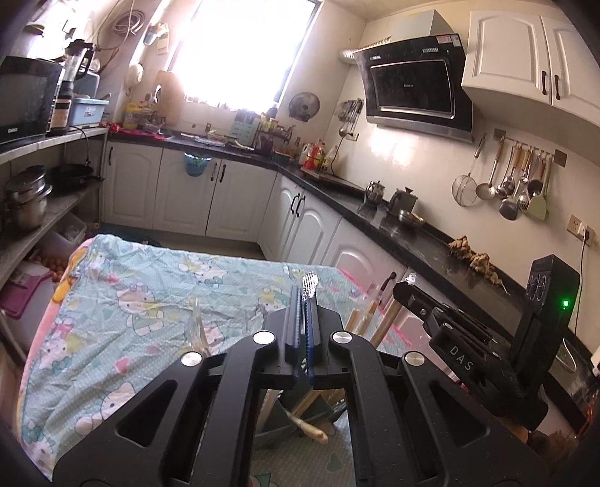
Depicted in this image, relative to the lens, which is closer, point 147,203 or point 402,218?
point 402,218

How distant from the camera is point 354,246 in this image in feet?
2.864

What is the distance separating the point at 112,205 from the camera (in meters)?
1.196

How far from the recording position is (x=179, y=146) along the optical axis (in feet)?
4.096

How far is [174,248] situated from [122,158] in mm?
724

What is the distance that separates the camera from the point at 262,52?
1.632 metres

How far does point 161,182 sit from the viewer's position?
130.0cm

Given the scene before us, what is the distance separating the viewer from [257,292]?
513 mm

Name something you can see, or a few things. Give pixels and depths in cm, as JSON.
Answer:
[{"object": "dark utensil basket", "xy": [279, 427], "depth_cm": 17.5}, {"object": "light blue cartoon cloth", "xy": [150, 300], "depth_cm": 36.3}]

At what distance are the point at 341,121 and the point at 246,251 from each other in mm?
1447

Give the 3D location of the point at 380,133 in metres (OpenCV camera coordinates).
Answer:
(0.602, -0.784, 1.527)

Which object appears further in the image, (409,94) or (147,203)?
(147,203)

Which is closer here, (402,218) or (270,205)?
(402,218)

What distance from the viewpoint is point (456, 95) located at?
79.3cm

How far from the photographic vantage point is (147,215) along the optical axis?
4.446ft

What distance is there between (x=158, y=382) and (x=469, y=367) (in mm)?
151

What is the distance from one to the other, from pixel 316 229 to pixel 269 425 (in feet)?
3.187

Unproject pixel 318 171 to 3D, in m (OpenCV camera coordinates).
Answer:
(0.156, -0.558, 1.850)
